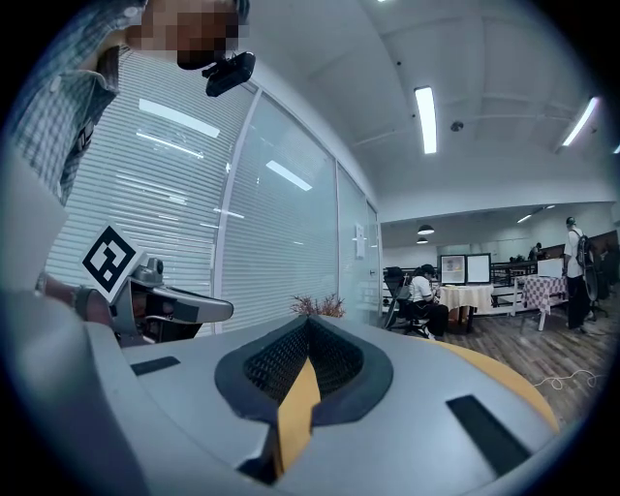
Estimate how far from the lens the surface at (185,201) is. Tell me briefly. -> Roughly 0.48 meters.
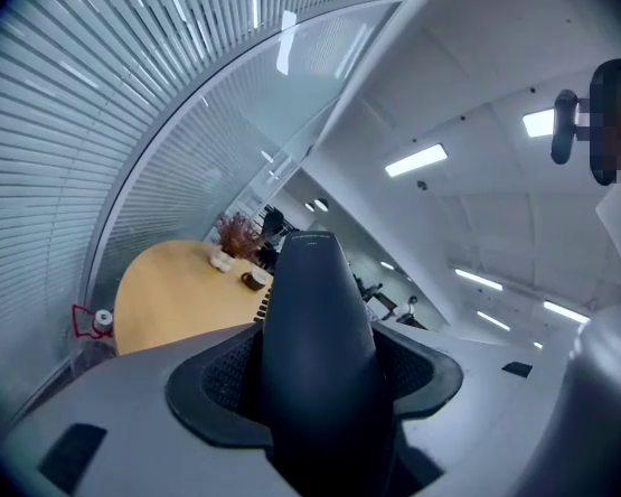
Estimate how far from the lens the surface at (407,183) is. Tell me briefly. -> Roughly 3.35 meters.
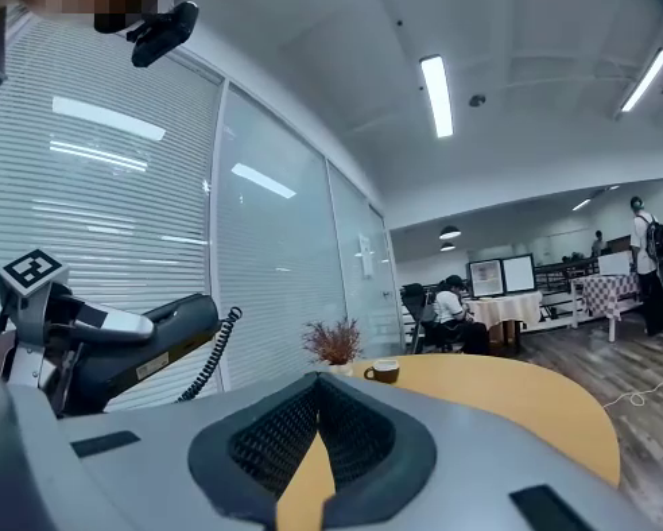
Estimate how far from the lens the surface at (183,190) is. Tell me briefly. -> Roughly 0.66 meters.
